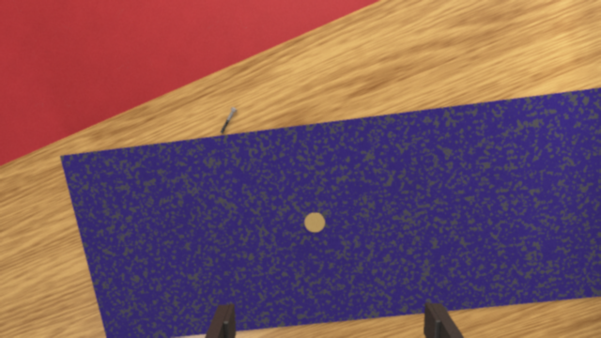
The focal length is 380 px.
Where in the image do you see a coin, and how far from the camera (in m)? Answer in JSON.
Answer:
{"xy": [315, 222], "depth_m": 0.419}

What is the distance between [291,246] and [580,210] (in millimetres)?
317

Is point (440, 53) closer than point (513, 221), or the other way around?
point (440, 53)

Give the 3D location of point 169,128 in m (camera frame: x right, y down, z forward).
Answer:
(-0.142, -0.044, 0.409)

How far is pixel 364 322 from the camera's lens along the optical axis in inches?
17.62

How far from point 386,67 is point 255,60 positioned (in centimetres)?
13.5

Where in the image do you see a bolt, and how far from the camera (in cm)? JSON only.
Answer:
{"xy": [228, 118], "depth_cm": 40.0}

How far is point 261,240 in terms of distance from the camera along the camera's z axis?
1.404 feet

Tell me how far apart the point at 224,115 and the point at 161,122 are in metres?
0.069

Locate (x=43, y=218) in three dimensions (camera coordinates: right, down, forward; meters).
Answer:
(-0.296, 0.057, 0.434)

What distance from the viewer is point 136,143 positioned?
0.413 metres

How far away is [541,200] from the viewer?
0.408m

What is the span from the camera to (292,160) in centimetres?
40.8

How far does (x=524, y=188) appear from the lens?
1.333ft

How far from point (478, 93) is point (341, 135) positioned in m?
0.148

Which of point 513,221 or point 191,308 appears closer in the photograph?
point 513,221

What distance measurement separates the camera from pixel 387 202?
414 millimetres

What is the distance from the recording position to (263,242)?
1.406 feet

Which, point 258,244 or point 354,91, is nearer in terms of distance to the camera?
point 354,91
